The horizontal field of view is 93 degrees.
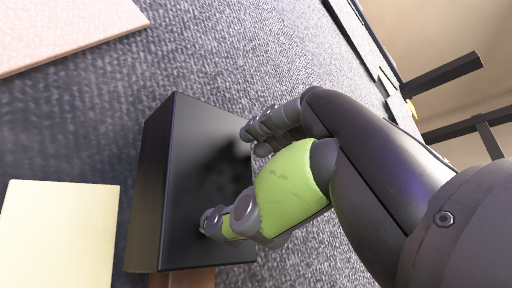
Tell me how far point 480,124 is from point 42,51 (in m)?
1.456

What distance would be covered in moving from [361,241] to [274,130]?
0.358 feet

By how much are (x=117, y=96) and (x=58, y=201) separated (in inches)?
3.70

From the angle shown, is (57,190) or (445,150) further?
(445,150)

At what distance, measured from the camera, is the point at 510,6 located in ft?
4.880

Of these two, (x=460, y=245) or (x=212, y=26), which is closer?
(x=460, y=245)

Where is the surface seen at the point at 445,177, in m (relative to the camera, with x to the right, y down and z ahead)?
(0.050, 0.009, 0.064)

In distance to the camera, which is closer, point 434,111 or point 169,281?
point 169,281

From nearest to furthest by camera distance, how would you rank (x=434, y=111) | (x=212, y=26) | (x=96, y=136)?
1. (x=96, y=136)
2. (x=212, y=26)
3. (x=434, y=111)

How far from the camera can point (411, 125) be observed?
38.54 inches

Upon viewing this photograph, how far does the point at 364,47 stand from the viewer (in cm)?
88.9

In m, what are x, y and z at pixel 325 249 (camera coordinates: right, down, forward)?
(0.096, 0.146, 0.336)

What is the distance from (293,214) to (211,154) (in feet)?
0.332

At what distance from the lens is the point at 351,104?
103 millimetres

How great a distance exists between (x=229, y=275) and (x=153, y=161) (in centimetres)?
12.9

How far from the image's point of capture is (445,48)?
1.739m

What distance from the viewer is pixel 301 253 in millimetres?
300

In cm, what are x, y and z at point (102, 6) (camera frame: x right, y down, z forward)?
(-13.8, -12.4, 21.8)

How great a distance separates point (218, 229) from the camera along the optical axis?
0.125 metres

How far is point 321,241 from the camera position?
1.103ft

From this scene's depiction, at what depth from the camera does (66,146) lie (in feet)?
0.560

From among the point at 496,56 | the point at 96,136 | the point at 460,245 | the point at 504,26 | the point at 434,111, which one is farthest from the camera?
the point at 434,111

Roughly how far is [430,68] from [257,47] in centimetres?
202.3
